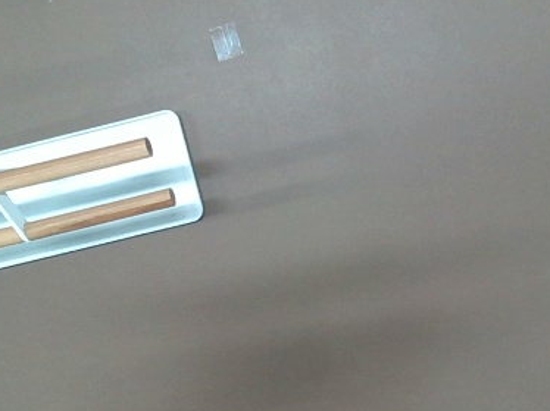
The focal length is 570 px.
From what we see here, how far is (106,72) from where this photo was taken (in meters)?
0.54

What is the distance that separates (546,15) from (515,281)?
25.0cm

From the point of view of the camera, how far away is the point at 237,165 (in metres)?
0.54

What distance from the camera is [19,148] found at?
1.808 ft

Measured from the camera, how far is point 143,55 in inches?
21.15

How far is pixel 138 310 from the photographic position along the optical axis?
22.13 inches

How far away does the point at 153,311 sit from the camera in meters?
0.56

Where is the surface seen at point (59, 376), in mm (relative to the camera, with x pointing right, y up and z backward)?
(-214, -171, -574)

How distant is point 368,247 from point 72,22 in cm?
34.2

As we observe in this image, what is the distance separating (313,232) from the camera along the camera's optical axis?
1.788 feet

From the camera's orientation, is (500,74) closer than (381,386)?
Yes

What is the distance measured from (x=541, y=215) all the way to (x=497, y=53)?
0.520 feet

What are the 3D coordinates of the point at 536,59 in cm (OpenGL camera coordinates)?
(24.2, 13.5, -51.7)

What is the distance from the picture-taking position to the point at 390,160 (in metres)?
0.53

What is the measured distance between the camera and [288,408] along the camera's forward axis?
1.852 feet

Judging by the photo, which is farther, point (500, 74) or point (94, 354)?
point (94, 354)

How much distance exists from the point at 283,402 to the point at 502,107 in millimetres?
357

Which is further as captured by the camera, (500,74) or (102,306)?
(102,306)

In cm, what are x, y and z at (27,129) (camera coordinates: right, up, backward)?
(-23.0, 7.0, -55.1)

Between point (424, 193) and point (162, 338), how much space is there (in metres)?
0.29

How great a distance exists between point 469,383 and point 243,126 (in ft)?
1.11
